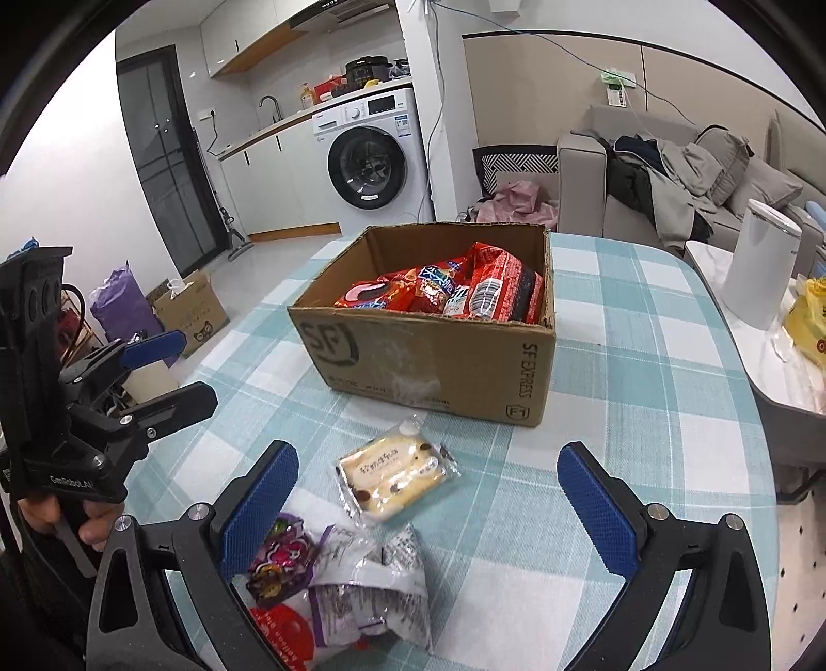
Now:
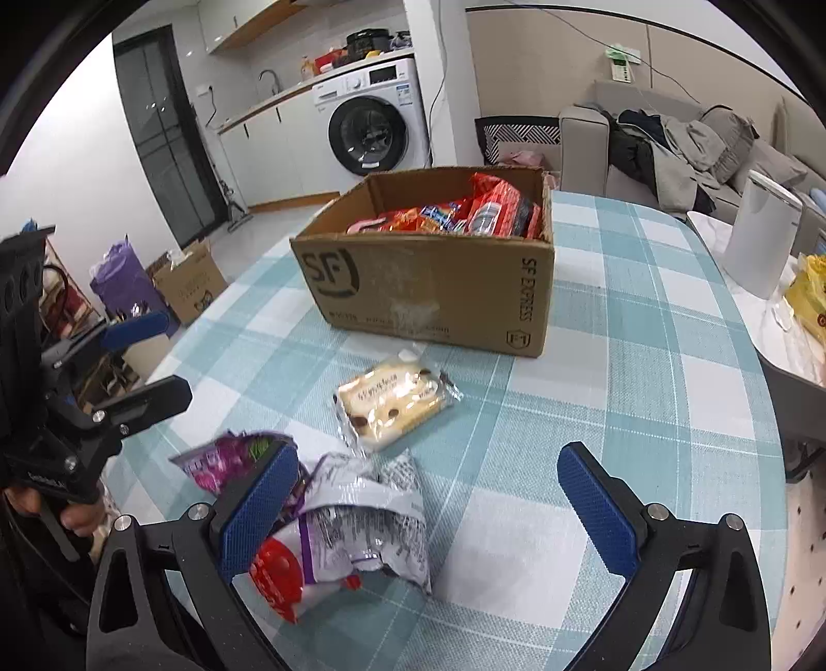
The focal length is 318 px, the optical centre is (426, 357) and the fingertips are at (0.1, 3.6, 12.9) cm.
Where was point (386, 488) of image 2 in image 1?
[390, 567]
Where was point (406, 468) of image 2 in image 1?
[408, 545]
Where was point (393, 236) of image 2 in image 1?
[393, 315]
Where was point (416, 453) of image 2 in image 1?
[418, 526]
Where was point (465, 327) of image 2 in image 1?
[465, 401]
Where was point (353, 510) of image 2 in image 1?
[360, 588]
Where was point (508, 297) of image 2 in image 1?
[508, 377]
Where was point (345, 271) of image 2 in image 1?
[344, 343]
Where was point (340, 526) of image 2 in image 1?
[348, 599]
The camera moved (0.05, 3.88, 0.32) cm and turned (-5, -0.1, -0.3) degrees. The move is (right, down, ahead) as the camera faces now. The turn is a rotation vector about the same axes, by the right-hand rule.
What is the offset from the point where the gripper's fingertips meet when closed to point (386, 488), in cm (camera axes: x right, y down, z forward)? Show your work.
Match in image 1: (390, 567)
Lens distortion: too large to triangulate
Estimated depth: about 15.8 cm
Right of the camera: about -2.2 cm
Down from the camera: about 7.0 cm
Offset = (right, down, depth) - fingertips = (-2.2, 7.0, 15.8) - (0.1, 3.6, 12.9) = (-2.3, 3.4, 2.9) cm
Between the fingers? no
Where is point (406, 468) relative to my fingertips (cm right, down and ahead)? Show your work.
Match in image 1: (408, 545)
Lens distortion: too large to triangulate
Estimated depth: about 19.1 cm
Right of the camera: about -1.3 cm
Down from the camera: about 7.0 cm
Offset = (right, down, depth) - fingertips = (-1.3, 7.0, 19.1) - (0.1, 3.6, 12.9) = (-1.4, 3.4, 6.2) cm
Between the fingers? no
